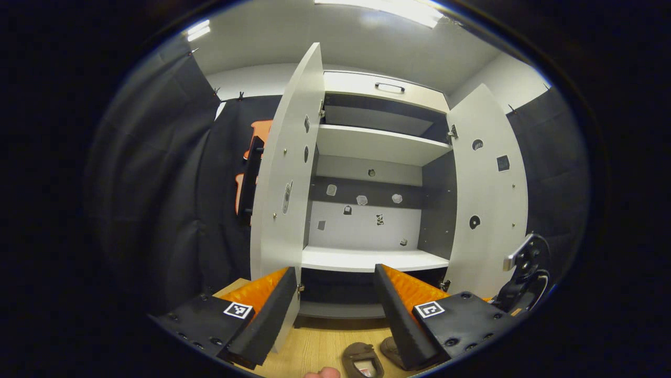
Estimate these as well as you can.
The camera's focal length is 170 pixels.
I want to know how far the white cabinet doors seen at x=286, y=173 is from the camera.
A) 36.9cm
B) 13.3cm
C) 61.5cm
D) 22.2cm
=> D)
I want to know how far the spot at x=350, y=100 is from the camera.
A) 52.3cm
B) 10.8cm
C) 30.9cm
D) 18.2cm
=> A)
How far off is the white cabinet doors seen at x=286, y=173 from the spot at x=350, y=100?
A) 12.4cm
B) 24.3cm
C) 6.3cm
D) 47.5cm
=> D)
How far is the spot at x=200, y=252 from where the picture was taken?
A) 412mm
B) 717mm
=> B)
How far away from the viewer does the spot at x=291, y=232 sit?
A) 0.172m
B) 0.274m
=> B)
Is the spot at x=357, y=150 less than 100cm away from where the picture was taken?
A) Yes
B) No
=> A)
